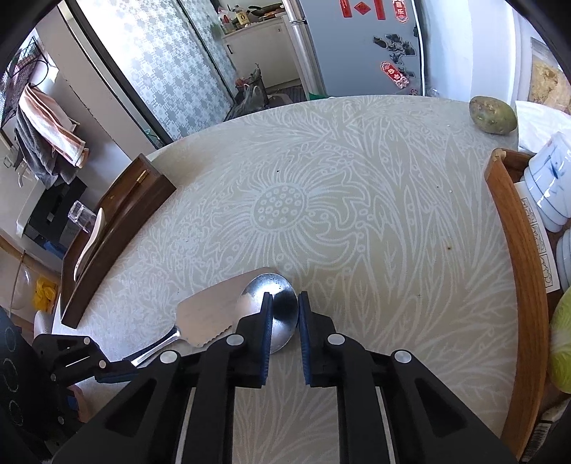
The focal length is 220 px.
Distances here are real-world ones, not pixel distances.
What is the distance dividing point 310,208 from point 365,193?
4.5cm

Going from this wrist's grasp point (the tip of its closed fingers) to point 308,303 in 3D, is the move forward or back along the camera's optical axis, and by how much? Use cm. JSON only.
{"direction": "back", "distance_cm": 2.7}

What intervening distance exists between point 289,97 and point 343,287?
6.148 feet

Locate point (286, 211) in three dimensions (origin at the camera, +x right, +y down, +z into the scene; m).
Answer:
(0.001, -0.023, 0.172)

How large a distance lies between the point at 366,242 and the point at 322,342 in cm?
8.1

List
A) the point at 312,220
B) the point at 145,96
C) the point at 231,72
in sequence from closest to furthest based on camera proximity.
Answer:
the point at 312,220 < the point at 145,96 < the point at 231,72

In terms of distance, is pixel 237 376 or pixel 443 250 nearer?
pixel 237 376

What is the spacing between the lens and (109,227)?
256 millimetres

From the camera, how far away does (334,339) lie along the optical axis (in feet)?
0.25

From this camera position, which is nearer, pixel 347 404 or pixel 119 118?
pixel 347 404

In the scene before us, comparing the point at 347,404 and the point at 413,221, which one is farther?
the point at 413,221

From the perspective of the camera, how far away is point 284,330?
110 mm

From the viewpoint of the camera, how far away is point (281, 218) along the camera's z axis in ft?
0.56

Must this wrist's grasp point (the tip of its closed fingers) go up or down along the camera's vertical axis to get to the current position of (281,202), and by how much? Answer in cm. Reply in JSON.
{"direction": "up", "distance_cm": 6.8}

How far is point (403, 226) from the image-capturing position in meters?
0.13

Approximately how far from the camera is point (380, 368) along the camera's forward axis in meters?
0.07

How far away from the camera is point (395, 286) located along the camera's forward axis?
0.12 m

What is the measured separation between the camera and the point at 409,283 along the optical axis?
11.5cm

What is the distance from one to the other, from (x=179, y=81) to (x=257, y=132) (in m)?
1.11

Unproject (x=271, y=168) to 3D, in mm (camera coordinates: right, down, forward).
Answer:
(-13, -70, 205)

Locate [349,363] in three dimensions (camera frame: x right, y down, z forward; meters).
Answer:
(0.022, 0.041, 0.063)

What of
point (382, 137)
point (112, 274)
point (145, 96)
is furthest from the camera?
point (145, 96)

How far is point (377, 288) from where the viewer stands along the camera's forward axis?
120mm

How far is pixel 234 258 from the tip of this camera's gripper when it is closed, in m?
0.06

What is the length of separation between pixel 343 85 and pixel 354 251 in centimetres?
71.0

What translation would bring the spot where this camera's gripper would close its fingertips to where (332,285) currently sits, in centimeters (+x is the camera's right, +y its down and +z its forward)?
(2.8, -0.9, 0.1)

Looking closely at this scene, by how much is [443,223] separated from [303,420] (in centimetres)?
15.5
